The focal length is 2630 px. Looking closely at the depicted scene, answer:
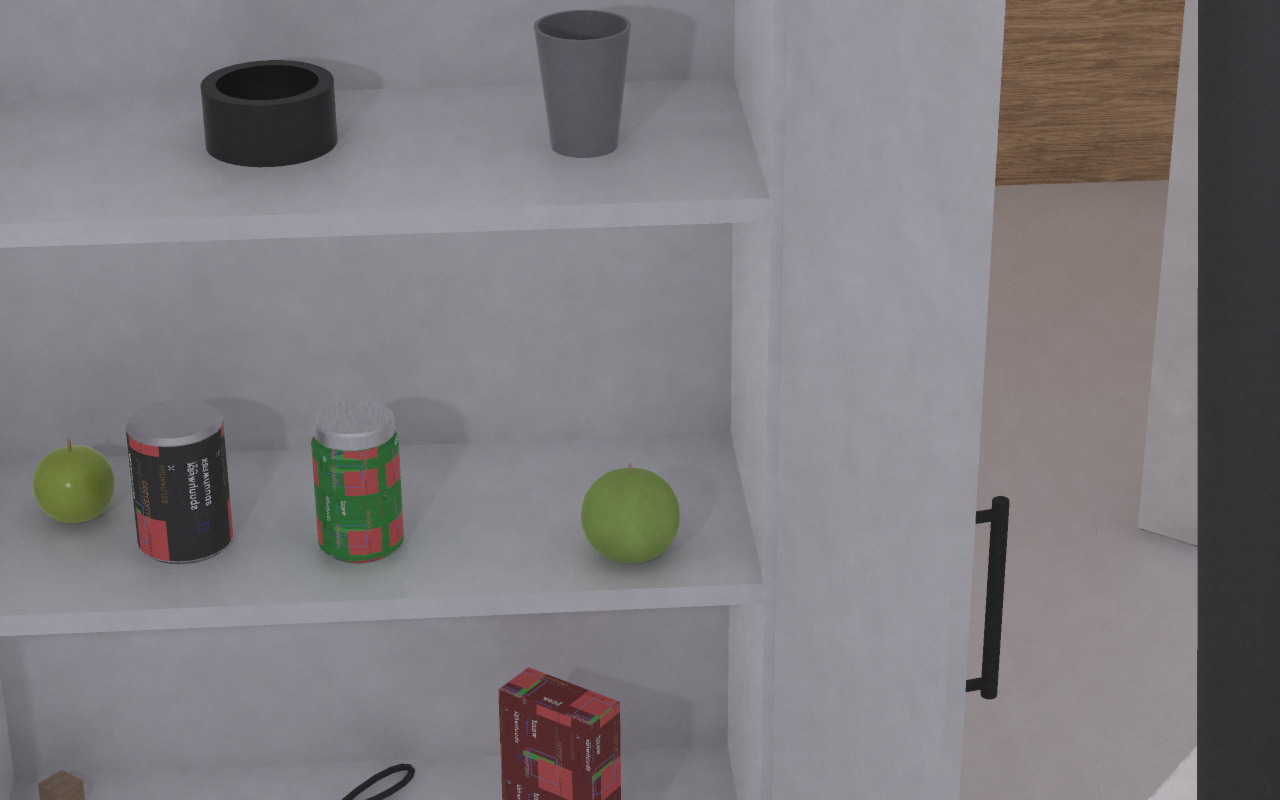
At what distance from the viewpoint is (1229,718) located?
1.348 ft

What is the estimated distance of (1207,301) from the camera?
1.279ft

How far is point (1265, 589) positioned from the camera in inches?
15.57

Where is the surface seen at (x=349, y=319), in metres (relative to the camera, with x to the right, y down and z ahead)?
(-0.238, -0.066, 2.160)

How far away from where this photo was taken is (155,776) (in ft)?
7.668

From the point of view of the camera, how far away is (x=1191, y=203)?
8.436ft

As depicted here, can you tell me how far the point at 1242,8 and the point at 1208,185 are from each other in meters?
0.030

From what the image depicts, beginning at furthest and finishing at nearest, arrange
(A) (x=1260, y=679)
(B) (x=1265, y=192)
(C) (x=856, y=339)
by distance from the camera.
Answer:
(C) (x=856, y=339) > (A) (x=1260, y=679) > (B) (x=1265, y=192)

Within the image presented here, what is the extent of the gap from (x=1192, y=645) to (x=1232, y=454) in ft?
7.280

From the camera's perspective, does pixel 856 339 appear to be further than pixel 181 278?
No

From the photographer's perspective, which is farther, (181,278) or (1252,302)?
(181,278)

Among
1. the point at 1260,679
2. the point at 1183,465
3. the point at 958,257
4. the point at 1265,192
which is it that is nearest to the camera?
the point at 1265,192

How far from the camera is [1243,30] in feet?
1.192

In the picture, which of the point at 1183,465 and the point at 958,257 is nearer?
the point at 958,257

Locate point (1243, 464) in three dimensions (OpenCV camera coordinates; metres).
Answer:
(0.090, 0.010, 0.390)

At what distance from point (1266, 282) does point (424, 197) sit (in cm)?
152.2

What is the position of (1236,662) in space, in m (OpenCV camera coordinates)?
(0.092, 0.040, 0.405)

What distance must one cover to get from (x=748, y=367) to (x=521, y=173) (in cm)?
26.7

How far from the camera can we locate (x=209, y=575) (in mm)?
2026

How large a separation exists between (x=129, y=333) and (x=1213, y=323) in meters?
1.833

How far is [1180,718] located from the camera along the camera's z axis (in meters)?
2.440

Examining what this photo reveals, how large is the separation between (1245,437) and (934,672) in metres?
1.324

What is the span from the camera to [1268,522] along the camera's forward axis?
391 millimetres
